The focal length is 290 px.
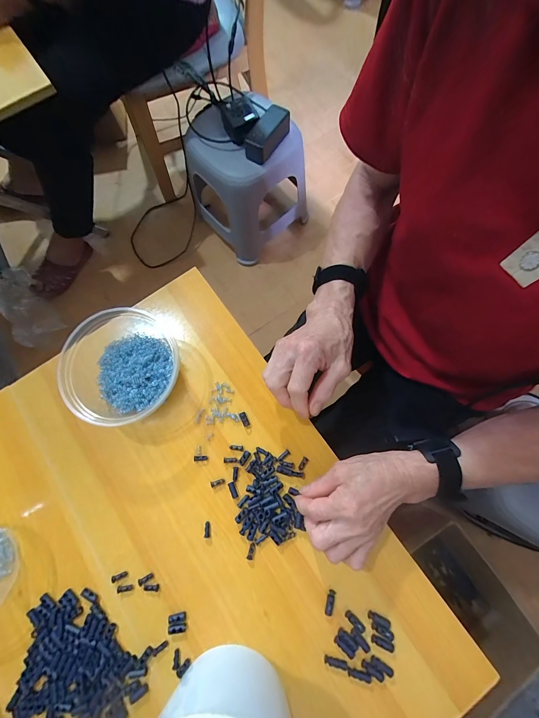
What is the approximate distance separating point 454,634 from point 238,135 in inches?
37.91

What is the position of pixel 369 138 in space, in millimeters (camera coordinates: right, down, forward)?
(97, -214, 282)

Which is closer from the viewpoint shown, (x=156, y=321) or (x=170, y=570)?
(x=170, y=570)

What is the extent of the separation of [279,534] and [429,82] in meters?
0.43

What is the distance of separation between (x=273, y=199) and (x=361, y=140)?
0.76 metres

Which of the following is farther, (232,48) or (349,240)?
(232,48)

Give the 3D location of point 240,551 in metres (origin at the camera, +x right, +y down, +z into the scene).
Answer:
(-0.034, 0.223, 0.335)

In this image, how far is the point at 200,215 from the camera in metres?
0.99

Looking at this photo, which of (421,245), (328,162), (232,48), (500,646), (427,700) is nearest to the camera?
(421,245)

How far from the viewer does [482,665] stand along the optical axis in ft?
1.01

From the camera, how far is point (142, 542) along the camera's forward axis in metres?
0.34

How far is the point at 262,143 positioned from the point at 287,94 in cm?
68.6

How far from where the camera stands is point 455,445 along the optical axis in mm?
304

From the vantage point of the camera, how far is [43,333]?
2.970 feet

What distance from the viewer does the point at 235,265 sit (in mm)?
1005

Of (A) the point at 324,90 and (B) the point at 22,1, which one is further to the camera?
(A) the point at 324,90

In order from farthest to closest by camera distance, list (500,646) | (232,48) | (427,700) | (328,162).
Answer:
(328,162), (232,48), (500,646), (427,700)

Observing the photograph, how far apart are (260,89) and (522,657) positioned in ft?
5.02

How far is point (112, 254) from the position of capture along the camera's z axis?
1.06 meters

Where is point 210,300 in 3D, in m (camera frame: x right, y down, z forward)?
(-0.085, -0.084, 0.413)

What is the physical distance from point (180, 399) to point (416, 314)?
1.037 ft

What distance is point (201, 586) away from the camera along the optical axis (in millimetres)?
329

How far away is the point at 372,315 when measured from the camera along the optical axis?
1.411ft
